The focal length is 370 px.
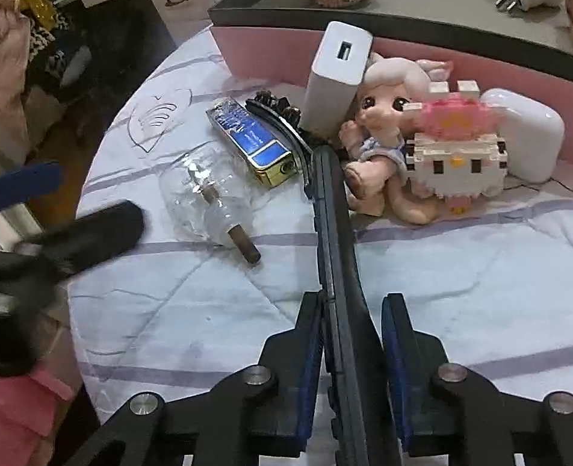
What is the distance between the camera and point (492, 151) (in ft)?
0.425

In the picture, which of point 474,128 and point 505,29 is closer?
point 474,128

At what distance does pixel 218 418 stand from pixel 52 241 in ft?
0.250

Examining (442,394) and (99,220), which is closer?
(442,394)

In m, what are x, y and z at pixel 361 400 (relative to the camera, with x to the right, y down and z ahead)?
(0.017, 0.040, 0.082)

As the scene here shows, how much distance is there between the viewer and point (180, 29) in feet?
3.575

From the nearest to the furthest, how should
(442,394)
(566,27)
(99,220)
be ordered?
(442,394), (99,220), (566,27)

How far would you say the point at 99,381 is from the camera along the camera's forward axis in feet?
0.557

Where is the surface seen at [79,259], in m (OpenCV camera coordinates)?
(-0.067, 0.009, 0.106)

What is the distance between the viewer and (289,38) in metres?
0.204

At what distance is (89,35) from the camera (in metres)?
1.232

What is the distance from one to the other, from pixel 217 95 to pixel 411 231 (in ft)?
0.594

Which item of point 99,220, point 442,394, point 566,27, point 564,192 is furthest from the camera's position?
point 566,27

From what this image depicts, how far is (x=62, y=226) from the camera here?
0.351ft

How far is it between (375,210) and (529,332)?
8.4 centimetres

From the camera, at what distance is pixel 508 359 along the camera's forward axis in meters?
0.112

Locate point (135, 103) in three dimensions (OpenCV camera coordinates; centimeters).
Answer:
(-13.9, -11.2, 30.0)

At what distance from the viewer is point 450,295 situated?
0.134m

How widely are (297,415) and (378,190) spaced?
10.4 cm

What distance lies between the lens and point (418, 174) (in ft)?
0.476

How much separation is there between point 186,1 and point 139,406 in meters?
1.190

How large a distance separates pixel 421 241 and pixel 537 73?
0.303 ft
